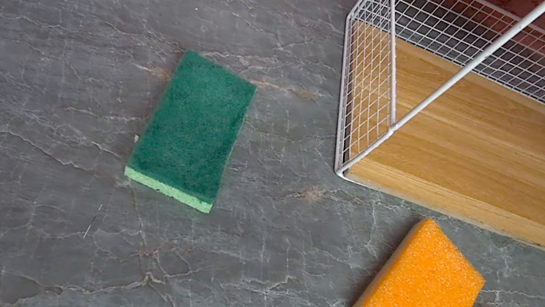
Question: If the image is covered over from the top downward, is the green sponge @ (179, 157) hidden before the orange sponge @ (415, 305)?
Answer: yes

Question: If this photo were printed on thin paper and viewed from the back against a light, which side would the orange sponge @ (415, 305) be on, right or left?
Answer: left

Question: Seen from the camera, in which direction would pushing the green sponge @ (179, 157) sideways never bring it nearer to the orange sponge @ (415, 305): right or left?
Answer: left

